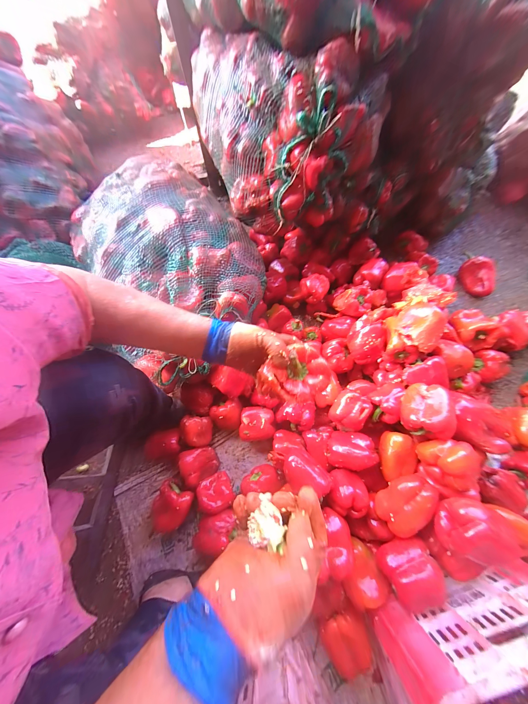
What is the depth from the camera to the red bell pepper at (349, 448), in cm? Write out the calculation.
Edges: (326, 455), (378, 455)
Real span across the view ≈ 12.4 cm
Span in pixels = 378 - 326 = 52 px
Focal length ≈ 230 px
Distance = focal length · real span / span in pixels = 230 · 12.4 / 52 = 54.8 cm
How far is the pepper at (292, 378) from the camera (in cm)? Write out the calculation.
Edges: (255, 379), (337, 380)
Real span across the view ≈ 12.8 cm
Span in pixels = √((337 - 255)² + (380 - 379)²) = 82 px
Distance = focal length · real span / span in pixels = 230 · 12.8 / 82 = 35.9 cm
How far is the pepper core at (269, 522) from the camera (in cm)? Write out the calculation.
Edges: (269, 492), (269, 551)
Real span across the view ≈ 5.9 cm
Span in pixels = 551 - 492 = 59 px
Distance = focal length · real span / span in pixels = 230 · 5.9 / 59 = 23.0 cm
